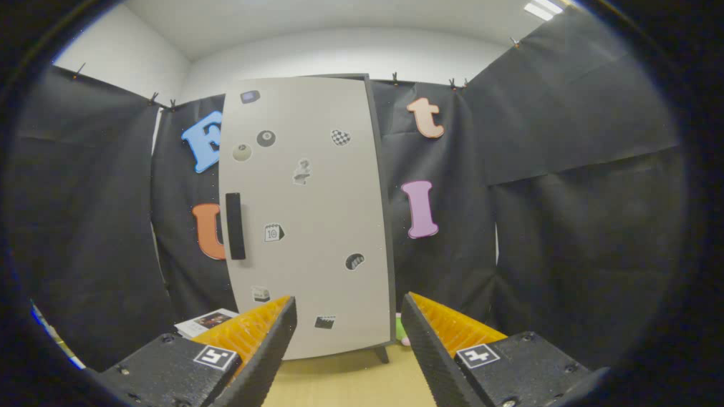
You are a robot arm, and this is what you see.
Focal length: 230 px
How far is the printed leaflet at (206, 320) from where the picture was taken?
61.2 cm.
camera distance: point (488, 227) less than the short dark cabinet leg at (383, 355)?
No.
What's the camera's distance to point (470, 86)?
103.7 cm.
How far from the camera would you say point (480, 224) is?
108.0 cm.
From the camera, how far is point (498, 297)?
100.7 cm.
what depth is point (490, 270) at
105.8 cm.
